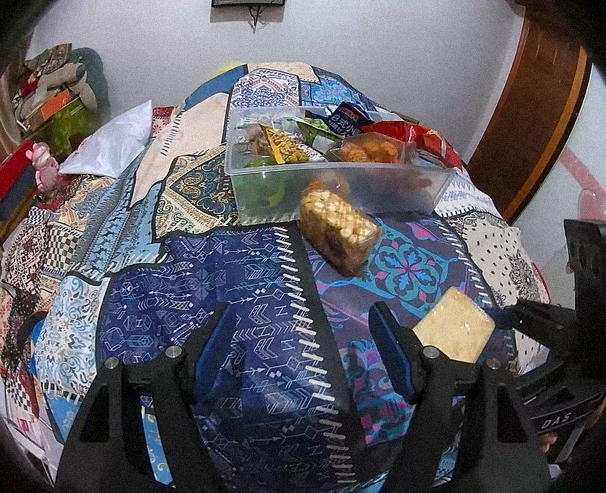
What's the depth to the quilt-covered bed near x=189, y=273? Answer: 0.20 m
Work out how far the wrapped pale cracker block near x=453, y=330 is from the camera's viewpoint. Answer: 0.13 m
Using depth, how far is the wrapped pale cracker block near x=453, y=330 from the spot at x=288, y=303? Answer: 0.13 m
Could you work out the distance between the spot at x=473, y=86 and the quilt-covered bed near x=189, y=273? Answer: 2.27 m
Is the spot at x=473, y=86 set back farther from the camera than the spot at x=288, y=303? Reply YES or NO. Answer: YES
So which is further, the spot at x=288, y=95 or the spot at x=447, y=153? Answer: The spot at x=288, y=95
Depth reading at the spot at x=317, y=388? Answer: 0.14 m
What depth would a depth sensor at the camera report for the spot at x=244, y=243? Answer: 0.22 m
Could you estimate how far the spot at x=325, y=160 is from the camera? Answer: 0.24 m
